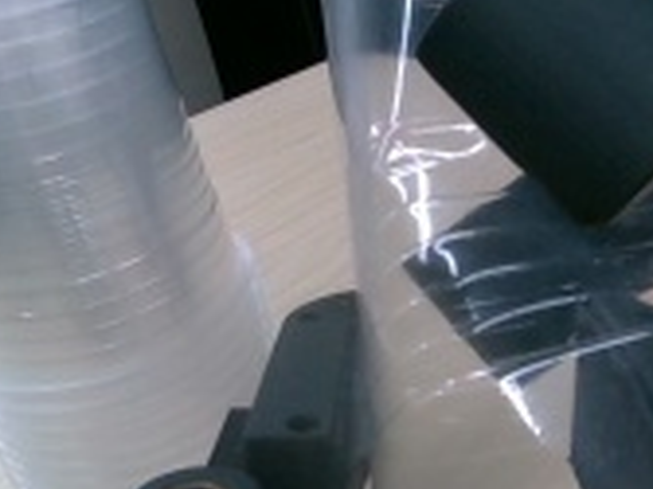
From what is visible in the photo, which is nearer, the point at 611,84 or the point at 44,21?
the point at 611,84

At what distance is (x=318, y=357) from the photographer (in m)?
0.092

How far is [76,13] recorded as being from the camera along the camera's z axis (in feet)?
0.521

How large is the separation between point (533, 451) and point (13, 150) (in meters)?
0.121

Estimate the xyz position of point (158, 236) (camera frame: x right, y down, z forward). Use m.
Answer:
(-0.033, -0.001, 0.174)

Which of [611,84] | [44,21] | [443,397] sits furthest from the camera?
[44,21]

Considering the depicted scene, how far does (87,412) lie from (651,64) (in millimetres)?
146

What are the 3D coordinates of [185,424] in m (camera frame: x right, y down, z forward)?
(-0.030, 0.039, 0.183)

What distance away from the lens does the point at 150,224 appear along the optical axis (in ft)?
0.565

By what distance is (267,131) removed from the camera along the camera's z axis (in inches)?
22.22

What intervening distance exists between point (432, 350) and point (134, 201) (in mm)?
102

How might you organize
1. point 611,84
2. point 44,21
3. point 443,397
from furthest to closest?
1. point 44,21
2. point 443,397
3. point 611,84

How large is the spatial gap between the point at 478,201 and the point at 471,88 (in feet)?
0.069

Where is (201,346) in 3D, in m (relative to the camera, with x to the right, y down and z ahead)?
(-0.026, 0.022, 0.184)

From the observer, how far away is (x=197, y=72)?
6.309ft

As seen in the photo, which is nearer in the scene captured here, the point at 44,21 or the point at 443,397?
the point at 443,397

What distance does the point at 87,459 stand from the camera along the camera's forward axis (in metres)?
0.181

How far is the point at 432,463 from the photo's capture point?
75 mm

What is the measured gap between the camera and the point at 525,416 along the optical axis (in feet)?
0.236

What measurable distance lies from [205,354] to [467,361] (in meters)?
0.114

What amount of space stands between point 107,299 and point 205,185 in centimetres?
3.4

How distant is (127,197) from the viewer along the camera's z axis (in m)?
0.169
